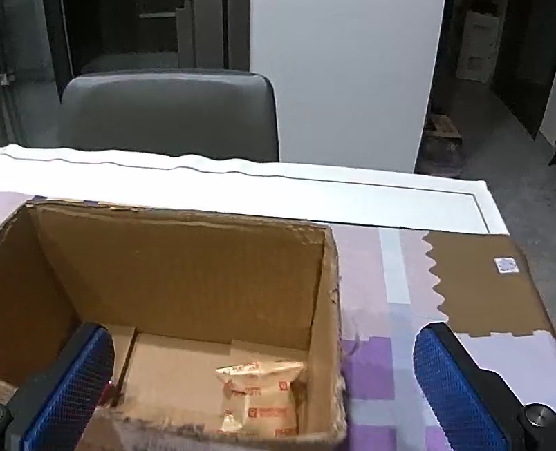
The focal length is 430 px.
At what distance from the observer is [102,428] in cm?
18.1

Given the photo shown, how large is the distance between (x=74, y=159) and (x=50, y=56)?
1164mm

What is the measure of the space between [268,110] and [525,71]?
9.011 feet

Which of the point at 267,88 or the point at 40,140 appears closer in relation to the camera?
the point at 267,88

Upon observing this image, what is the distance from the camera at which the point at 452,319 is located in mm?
409

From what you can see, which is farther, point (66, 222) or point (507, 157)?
point (507, 157)

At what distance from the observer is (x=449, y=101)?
9.032 feet

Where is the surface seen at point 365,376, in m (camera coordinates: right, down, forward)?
(0.078, 0.135, 0.358)

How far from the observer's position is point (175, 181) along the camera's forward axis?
1.937ft

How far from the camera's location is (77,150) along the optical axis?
65.1 centimetres

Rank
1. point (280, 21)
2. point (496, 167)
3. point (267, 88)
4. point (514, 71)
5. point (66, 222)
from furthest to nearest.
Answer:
point (514, 71) > point (496, 167) > point (280, 21) > point (267, 88) > point (66, 222)

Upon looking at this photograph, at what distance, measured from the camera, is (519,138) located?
240.8 centimetres

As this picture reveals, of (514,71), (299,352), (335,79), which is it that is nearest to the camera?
(299,352)

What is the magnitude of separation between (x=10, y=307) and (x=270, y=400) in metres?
0.21

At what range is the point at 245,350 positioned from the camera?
0.36 meters

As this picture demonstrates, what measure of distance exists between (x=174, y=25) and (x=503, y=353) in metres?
3.33

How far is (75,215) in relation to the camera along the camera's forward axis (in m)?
0.29

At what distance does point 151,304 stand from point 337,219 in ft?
0.90

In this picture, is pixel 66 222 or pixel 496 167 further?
pixel 496 167

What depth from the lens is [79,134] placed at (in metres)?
0.66

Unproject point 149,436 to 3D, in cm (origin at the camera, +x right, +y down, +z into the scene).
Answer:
(-5.9, 10.0, 17.7)

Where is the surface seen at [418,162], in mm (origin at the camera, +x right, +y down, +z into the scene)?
(571, -251, 1660)

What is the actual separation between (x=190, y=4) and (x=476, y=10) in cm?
255.9
